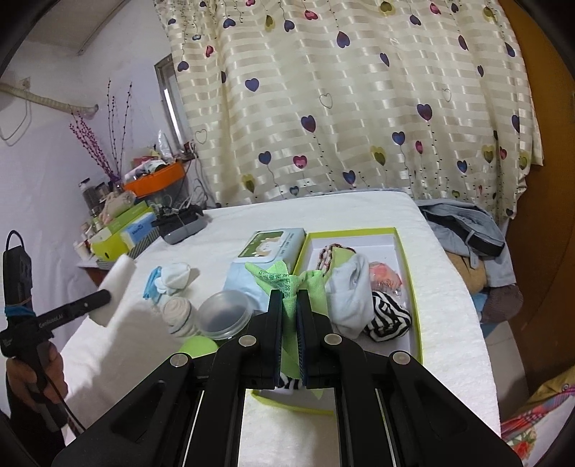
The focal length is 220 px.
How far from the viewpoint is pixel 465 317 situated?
0.619 ft

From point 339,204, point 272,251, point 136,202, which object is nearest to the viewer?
point 272,251

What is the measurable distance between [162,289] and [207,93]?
63.5 centimetres

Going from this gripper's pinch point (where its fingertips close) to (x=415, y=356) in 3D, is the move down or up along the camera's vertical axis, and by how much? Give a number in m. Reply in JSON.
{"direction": "down", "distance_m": 0.074}

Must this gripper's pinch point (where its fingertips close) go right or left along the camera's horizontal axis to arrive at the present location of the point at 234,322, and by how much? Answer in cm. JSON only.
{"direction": "left", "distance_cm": 5.5}

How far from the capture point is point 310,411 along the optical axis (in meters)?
0.152

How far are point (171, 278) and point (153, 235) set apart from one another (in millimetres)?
415

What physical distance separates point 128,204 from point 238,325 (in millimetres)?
779

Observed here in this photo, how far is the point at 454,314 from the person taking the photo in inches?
7.84

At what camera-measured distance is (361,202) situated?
0.507 metres

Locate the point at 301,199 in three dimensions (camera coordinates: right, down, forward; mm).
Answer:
(42, -113, 602)

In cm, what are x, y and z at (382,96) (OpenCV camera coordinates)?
(30.3, -45.3, 53.7)

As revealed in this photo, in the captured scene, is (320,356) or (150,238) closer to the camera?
(320,356)

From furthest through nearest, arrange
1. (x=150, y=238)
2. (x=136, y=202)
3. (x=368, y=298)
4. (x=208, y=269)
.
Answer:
1. (x=136, y=202)
2. (x=150, y=238)
3. (x=208, y=269)
4. (x=368, y=298)

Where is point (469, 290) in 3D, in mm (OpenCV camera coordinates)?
(511, 138, 446)

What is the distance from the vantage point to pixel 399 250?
0.982ft

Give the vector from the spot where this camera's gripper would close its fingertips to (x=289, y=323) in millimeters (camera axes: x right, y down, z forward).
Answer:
(1, 6, -20)

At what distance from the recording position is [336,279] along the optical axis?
0.206 meters

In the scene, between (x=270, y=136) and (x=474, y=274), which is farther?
(x=270, y=136)

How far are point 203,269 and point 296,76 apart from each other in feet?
2.097

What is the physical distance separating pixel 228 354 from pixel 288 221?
0.453 metres

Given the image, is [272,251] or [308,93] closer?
[272,251]

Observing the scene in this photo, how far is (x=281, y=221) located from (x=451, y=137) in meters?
0.667

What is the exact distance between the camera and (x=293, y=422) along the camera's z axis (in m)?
0.157

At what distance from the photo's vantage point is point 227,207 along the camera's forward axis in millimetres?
707

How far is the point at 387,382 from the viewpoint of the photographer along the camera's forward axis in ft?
0.200

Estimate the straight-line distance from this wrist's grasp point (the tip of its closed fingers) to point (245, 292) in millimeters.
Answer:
158
